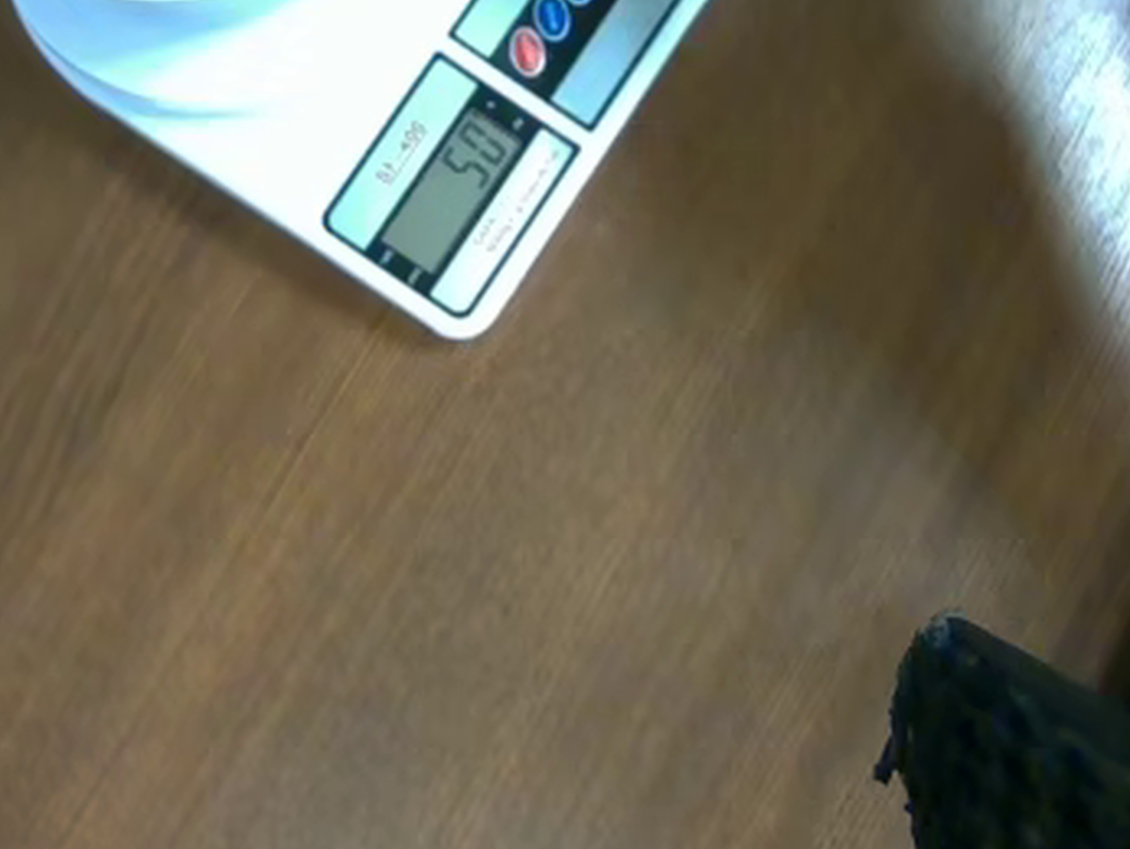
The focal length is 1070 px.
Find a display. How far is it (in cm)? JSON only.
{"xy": [471, 161], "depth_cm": 33.8}
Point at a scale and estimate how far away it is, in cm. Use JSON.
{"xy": [400, 109], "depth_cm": 33.8}
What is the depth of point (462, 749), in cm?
32.8
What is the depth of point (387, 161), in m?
0.336
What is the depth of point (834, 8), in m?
0.359
